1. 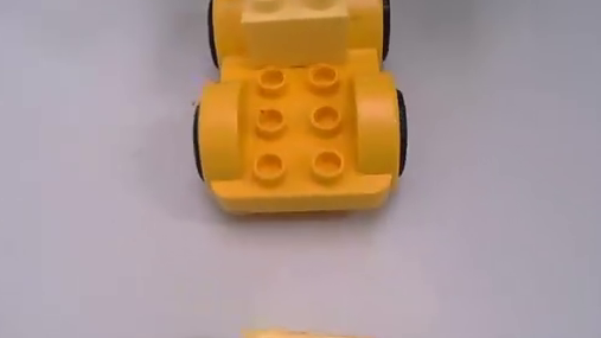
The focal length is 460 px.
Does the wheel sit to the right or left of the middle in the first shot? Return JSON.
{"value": "left"}

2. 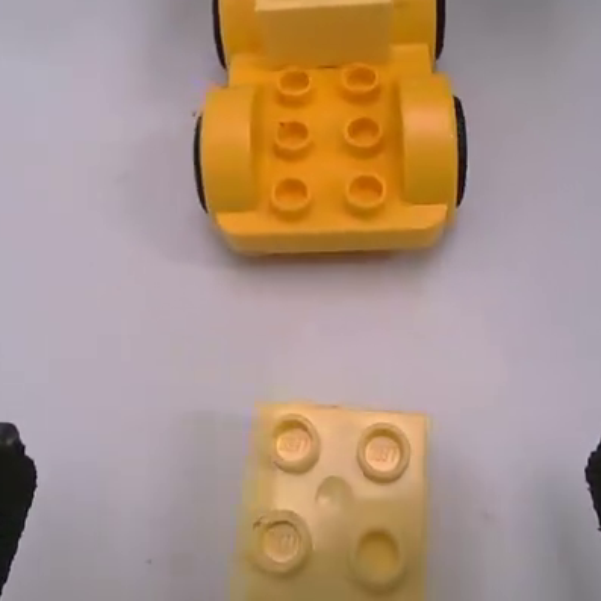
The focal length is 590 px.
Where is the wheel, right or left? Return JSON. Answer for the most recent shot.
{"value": "left"}

